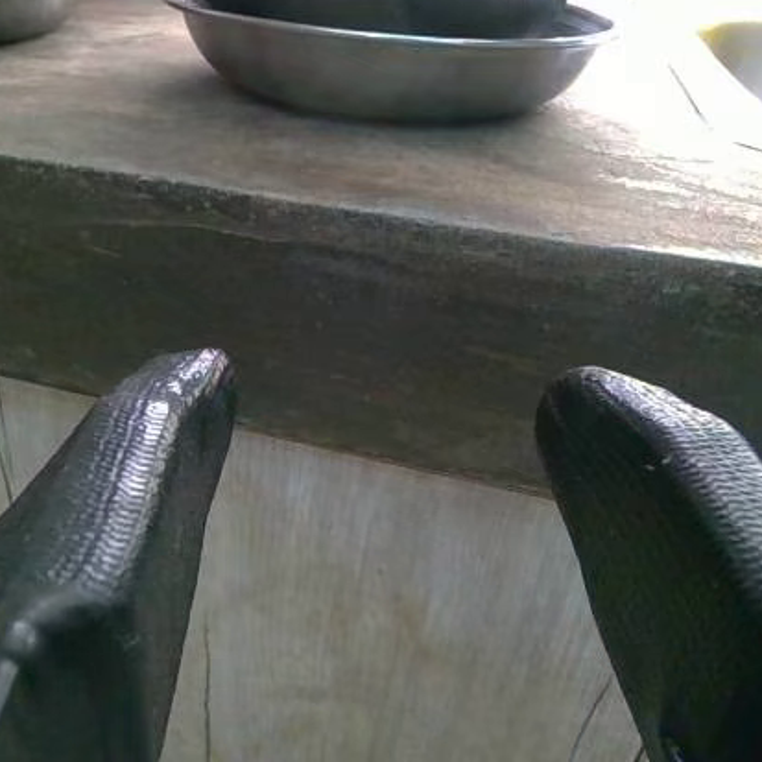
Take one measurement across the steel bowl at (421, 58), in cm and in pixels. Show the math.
True size ≈ 12.7 cm
Opposite edges: (197, 44), (581, 68)
Apparent size = sqrt((581 - 197)^2 + (68 - 44)^2) = 385 px
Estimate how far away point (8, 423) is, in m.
0.292
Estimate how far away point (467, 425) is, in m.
0.205
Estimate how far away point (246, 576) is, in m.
0.302
